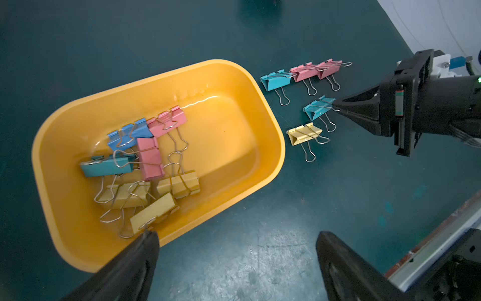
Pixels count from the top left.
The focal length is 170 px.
left/right shift for the loose yellow clip located at column 304, row 134 = Right 0.107 m
TCP approach distance the teal clip located at column 318, row 109 = 0.220 m
the teal clip located at column 318, row 109 L/R of the fingertips = Right
the teal clip located at column 318, row 109 up/down offset (gripper frame) = Up 0.011 m
